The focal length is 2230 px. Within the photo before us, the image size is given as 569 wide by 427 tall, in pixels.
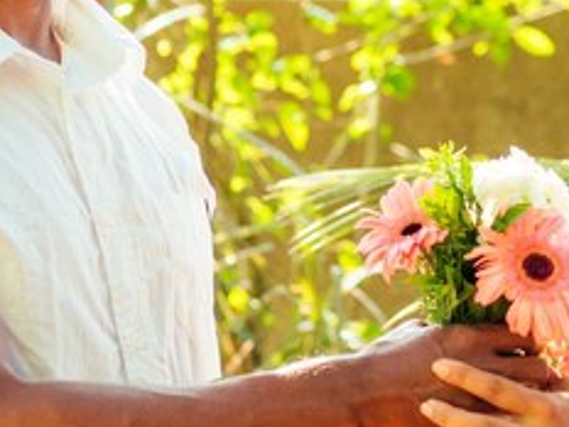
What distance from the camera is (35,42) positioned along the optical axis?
2.48m

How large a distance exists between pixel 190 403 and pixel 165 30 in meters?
3.17

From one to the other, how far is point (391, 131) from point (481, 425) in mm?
2976

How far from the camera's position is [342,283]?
14.2 feet

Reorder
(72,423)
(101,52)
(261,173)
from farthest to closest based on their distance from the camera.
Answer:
(261,173) > (101,52) > (72,423)

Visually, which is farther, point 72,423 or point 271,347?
point 271,347

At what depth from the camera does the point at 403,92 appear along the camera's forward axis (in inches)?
196

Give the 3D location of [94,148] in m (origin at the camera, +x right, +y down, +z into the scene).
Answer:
(-0.20, -0.07, 2.41)

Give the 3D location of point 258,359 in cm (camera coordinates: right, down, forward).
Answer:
(-5, 31, 484)

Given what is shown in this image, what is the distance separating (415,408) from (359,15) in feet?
9.41

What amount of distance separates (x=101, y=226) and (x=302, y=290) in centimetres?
235

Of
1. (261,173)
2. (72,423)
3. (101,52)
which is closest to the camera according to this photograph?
(72,423)

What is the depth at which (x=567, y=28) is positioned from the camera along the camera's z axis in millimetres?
5311

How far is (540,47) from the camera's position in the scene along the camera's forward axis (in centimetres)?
506

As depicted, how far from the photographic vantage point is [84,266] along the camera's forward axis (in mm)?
2303

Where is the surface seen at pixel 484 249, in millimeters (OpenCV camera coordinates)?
(209, 37, 2324)

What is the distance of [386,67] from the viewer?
16.7 feet

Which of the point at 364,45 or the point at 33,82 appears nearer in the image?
the point at 33,82

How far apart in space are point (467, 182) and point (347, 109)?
290 centimetres

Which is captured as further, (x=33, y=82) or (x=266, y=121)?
(x=266, y=121)

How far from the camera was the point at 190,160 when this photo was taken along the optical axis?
261 centimetres

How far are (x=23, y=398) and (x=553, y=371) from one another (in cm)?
59

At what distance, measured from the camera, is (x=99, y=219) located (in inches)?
92.8
